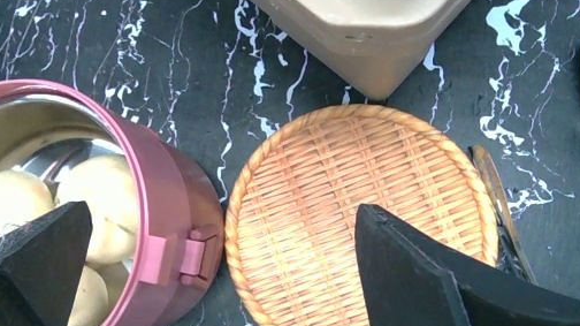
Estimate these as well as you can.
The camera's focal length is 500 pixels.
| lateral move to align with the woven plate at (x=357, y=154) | 8.9 cm to the right |
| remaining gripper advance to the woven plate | 14.3 cm |
